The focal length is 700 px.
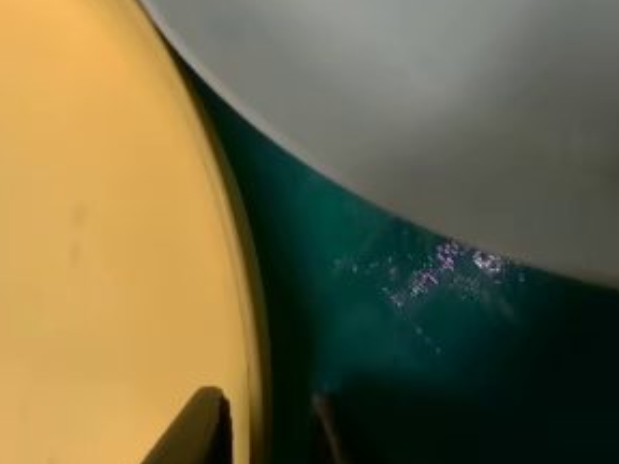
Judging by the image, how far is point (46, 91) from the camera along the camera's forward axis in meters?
0.12

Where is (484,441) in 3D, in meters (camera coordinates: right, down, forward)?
(0.025, 0.030, 0.105)

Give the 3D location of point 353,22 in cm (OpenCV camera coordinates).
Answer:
(0.6, -3.1, 10.0)

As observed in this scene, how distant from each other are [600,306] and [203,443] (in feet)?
0.19

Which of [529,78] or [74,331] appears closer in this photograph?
[529,78]

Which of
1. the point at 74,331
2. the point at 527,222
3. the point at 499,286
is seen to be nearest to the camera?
the point at 527,222

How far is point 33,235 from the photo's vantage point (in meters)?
0.13

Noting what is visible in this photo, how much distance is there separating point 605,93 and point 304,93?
0.127 feet

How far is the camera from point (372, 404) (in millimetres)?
110

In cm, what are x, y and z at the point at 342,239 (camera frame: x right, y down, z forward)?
(0.5, 0.1, 11.0)

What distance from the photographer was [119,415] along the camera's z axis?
12.1 cm

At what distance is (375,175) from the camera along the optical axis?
83 mm

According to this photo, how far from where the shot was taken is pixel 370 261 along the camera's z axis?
109 mm

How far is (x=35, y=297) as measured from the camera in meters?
0.13

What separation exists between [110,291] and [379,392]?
0.05 meters

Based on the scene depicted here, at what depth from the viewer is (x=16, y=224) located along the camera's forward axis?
127 mm

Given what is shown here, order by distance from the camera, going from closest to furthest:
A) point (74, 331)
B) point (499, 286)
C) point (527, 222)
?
point (527, 222), point (499, 286), point (74, 331)

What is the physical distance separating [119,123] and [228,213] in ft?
0.09

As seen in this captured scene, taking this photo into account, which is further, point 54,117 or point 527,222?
point 54,117

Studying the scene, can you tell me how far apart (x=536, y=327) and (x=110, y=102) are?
76mm

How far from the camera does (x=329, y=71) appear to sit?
0.10m

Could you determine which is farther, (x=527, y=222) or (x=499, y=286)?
(x=499, y=286)
